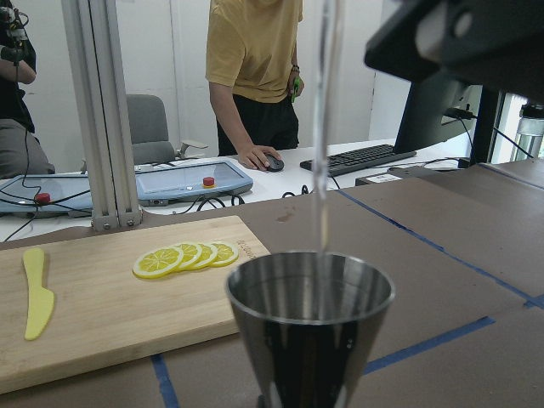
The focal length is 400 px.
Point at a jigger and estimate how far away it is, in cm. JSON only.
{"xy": [309, 327], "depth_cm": 9.8}
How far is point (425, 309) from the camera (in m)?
0.423
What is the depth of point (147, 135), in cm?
207.1
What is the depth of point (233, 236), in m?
0.539
